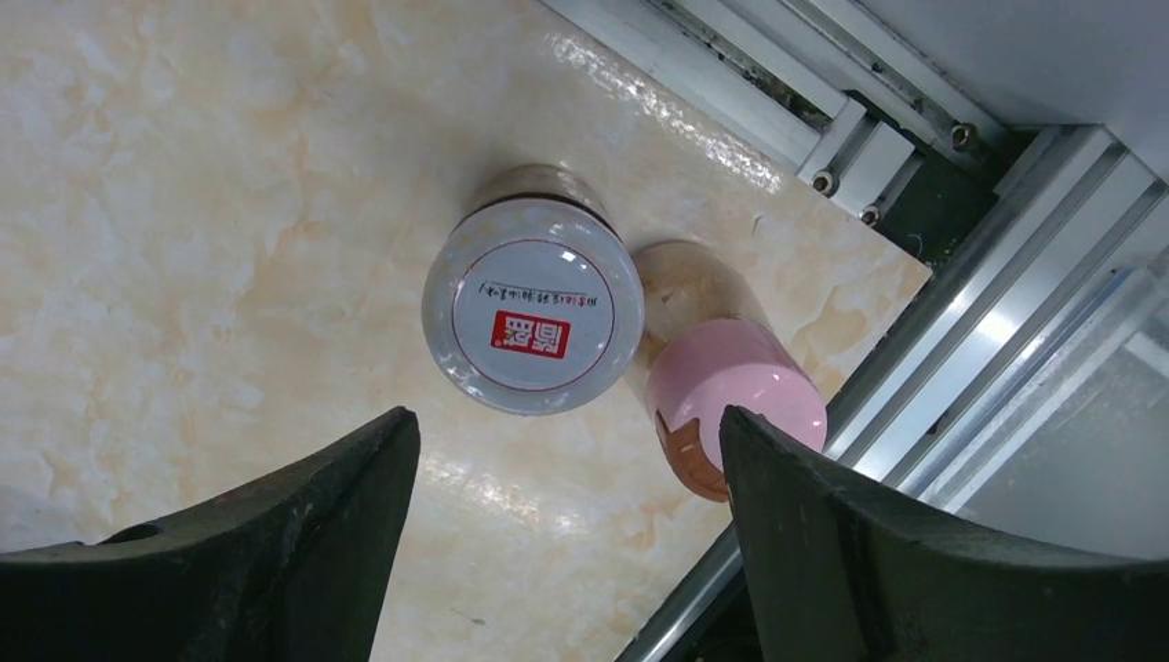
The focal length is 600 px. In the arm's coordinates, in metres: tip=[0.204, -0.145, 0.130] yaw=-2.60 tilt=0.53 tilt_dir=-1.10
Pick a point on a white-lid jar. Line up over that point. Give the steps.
White-lid jar: at (534, 302)
Where the gripper would land: (567, 379)
Gap right in the picture ~ -0.009 m
Gap up in the picture ~ 0.023 m
Picture right, in the arm's axes = (cos(yaw), sin(yaw)) = (cos(-2.60), sin(-2.60)) = (-0.857, -0.516)
Picture up, in the arm's axes = (-sin(yaw), cos(yaw)) = (0.516, -0.857)
Move = gap right * picture right + gap up * picture up = -0.009 * (-0.857, -0.516) + 0.023 * (0.516, -0.857) = (0.020, -0.015) m
Goal = tip + move = (0.204, -0.145) + (0.020, -0.015) = (0.224, -0.160) m
Distance to move = sqrt(0.020**2 + (-0.015)**2) = 0.025 m
Already lined up (within 0.02 m)? 0.025 >= 0.02, so no
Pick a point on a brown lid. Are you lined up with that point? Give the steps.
Brown lid: at (695, 472)
Where the gripper would land: (567, 379)
Gap right in the picture ~ 0.037 m
Gap up in the picture ~ -0.027 m
Picture right, in the arm's axes = (cos(yaw), sin(yaw)) = (cos(-2.60), sin(-2.60)) = (-0.857, -0.516)
Picture up, in the arm's axes = (-sin(yaw), cos(yaw)) = (0.516, -0.857)
Move = gap right * picture right + gap up * picture up = 0.037 * (-0.857, -0.516) + (-0.027) * (0.516, -0.857) = (-0.046, 0.004) m
Goal = tip + move = (0.204, -0.145) + (-0.046, 0.004) = (0.158, -0.141) m
Distance to move = sqrt((-0.046)**2 + 0.004**2) = 0.046 m
Lined up (within 0.02 m)? 0.046 >= 0.02, so no
